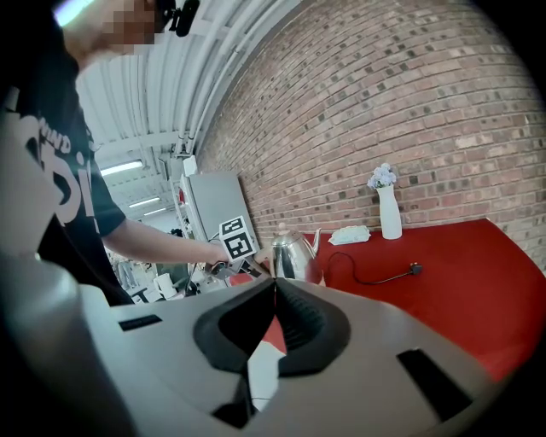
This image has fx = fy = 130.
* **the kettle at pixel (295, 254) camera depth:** 34.2 cm
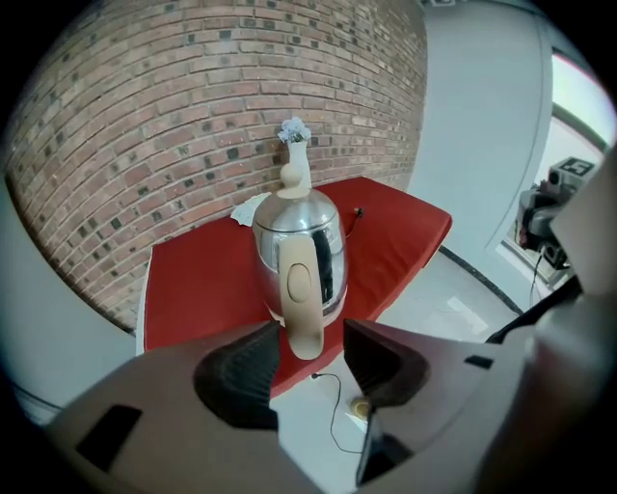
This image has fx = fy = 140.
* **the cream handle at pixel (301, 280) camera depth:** 10.7 cm
